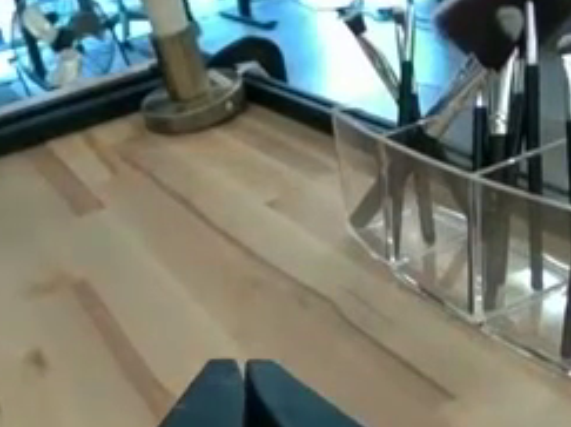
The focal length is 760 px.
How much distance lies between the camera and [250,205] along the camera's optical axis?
525 mm

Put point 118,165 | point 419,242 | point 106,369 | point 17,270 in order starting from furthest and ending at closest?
point 118,165, point 17,270, point 419,242, point 106,369

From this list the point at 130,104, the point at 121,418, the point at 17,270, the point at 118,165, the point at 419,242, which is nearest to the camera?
the point at 121,418

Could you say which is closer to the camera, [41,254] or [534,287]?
[534,287]

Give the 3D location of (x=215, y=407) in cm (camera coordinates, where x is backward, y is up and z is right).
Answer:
(-8.6, -2.2, -0.8)

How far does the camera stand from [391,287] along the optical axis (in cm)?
41.1

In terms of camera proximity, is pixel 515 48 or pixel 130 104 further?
pixel 130 104

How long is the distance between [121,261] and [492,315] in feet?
0.752

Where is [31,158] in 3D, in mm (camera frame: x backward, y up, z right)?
(-683, 51, -234)

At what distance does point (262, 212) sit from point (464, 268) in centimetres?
15.9

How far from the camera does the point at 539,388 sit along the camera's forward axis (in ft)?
1.069

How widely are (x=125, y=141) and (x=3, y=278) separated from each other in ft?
0.760

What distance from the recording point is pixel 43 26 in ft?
12.435

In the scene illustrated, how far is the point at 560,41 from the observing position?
356 mm

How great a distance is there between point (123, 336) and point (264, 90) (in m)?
0.358

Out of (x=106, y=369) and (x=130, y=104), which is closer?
(x=106, y=369)

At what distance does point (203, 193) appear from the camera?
1.815ft

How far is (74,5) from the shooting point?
3985 millimetres

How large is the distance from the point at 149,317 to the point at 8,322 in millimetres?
89

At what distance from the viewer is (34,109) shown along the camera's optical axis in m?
0.755

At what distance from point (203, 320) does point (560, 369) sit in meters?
0.174

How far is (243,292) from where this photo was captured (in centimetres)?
42.5

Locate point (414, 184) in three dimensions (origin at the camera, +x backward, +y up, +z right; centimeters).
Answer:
(-38.6, 1.3, 6.1)
